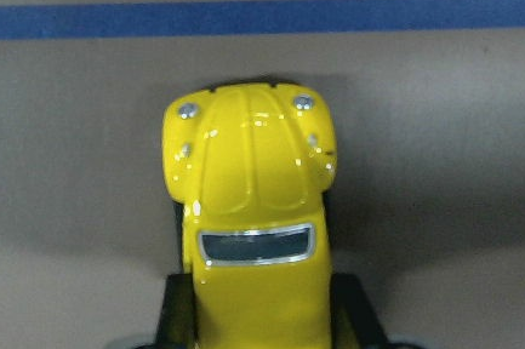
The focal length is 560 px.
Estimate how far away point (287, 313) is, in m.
0.14
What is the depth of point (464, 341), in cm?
18.5
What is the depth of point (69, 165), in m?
0.18
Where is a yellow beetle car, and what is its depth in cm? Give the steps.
Position in the image: (249, 154)
Edge pixels: (182, 236), (327, 236)
Apparent size = 327 − 182 = 145 px
Actual size ≈ 3.9 cm
Depth = focal length × actual size ÷ apparent size = 560 × 3.9 ÷ 145 = 15.1 cm
